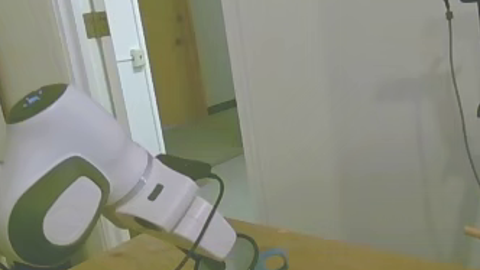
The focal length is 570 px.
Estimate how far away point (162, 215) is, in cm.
60.7
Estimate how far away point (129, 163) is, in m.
0.616
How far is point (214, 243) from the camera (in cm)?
64.2
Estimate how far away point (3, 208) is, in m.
0.530
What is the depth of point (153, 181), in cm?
63.5
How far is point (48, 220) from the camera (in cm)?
53.2
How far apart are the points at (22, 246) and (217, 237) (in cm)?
20.5
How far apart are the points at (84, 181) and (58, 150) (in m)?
0.039
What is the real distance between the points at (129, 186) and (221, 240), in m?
0.120
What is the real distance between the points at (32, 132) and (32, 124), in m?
0.007
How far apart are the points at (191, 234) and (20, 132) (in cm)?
20.3
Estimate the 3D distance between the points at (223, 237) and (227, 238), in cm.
0.7
